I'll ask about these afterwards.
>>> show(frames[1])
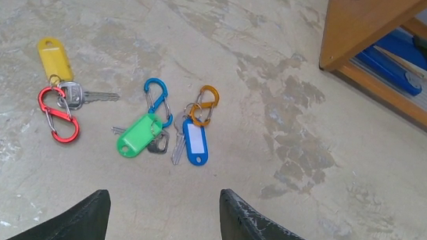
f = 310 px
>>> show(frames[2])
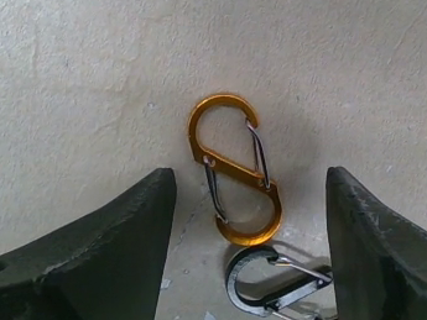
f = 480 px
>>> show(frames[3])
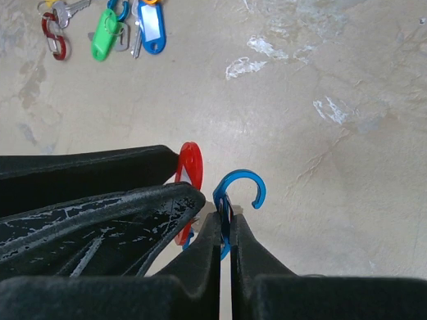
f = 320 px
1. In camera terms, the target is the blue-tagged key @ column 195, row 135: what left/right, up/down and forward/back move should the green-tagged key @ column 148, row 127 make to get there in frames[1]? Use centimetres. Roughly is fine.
right by 4 cm, down by 1 cm, forward by 2 cm
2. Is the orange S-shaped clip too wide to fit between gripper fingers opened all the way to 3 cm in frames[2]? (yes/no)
no
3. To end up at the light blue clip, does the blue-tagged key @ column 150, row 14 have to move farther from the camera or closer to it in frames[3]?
closer
